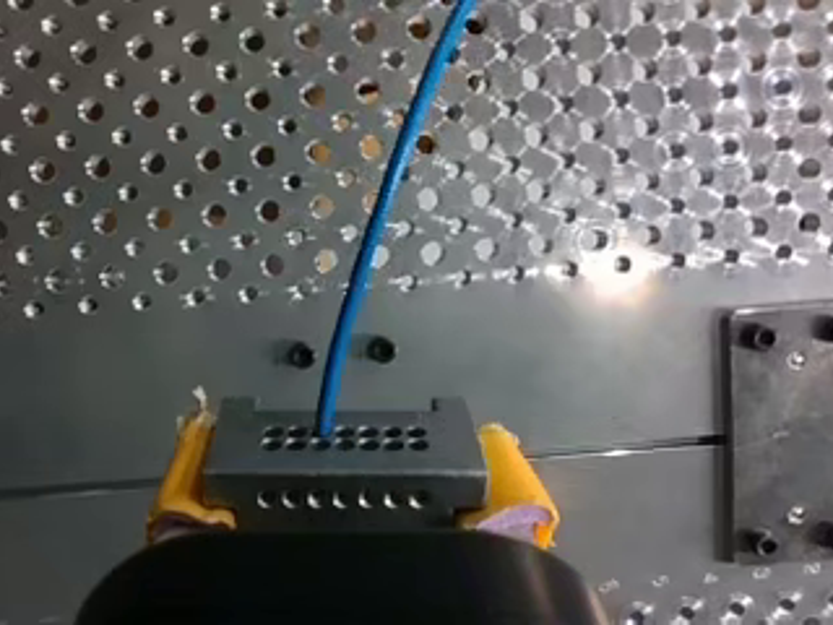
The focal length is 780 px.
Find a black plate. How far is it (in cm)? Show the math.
Position in the image: (795, 436)
Edges: (788, 303), (788, 561)
Size in pixels = 561 - 303 = 258 px
Physical size ≈ 10.0 cm
Distance from the camera = focal length × physical size / size in pixels = 780 × 10.0 / 258 = 30.2 cm
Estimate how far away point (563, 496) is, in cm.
30.4
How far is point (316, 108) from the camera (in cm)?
28.4
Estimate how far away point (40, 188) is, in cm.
28.7
